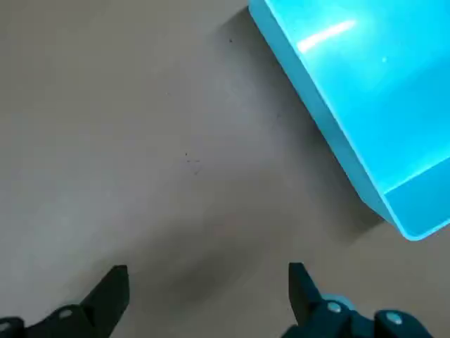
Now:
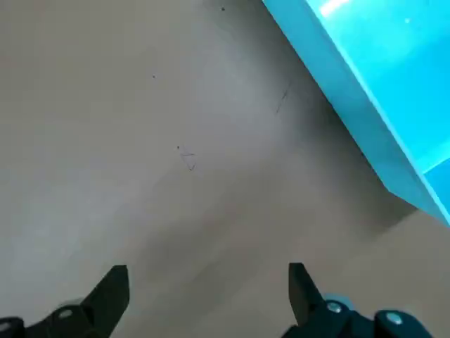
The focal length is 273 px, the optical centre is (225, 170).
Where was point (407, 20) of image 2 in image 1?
[384, 59]
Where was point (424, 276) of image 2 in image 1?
[389, 278]
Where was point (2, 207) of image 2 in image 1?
[30, 196]
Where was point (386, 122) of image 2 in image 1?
[354, 148]
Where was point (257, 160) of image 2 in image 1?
[252, 169]
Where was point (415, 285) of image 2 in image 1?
[381, 285]
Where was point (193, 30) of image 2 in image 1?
[204, 57]
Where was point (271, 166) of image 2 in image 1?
[263, 176]
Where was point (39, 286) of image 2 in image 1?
[56, 266]
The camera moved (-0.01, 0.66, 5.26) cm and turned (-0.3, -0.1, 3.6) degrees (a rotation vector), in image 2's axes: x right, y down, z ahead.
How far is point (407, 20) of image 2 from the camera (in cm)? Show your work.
Match in image 1: (384, 59)
Lens distortion: small
Corrected for the turn = (384, 59) rotated by (0.3, 0.1, -3.6) degrees = (378, 47)
Shift in x = 378 - 407 = -29 px
Pixels from centre = 378 - 225 = 153 px
Depth = (focal length * move right - pixels from centre * move ahead) / shift = (273 * (-0.01) - 153 * 5.26) / (-29) = (-2.73 - 804.78) / (-29) = -807.51 / (-29) = 27.8 cm
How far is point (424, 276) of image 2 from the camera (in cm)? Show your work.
Match in image 1: (389, 278)
Lens distortion: small
Corrected for the turn = (389, 278) rotated by (0.3, 0.1, -3.6) degrees = (396, 266)
Shift in x = 396 - 424 = -28 px
Pixels from centre = 396 - 225 = 171 px
Depth = (focal length * move right - pixels from centre * move ahead) / shift = (273 * (-0.01) - 171 * 5.26) / (-28) = (-2.73 - 899.46) / (-28) = -902.19 / (-28) = 32.2 cm
